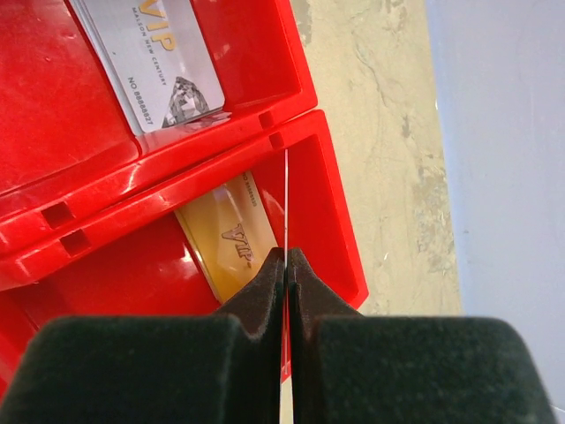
Please say if the gold card is on the left or right of the tool.
Answer:
left
How far must you still advance to be level with the gold card?
Answer:
around 0.053m
